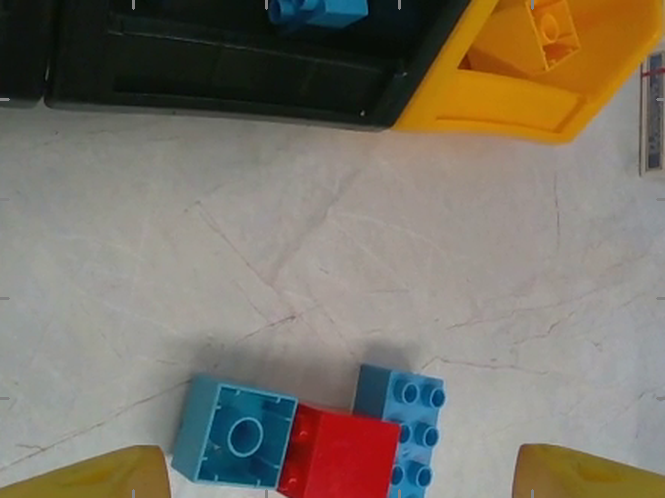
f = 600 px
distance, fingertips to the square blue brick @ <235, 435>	11 cm.
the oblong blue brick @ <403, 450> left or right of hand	Right.
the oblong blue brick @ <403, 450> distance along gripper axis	11 cm.
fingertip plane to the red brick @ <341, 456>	9 cm.
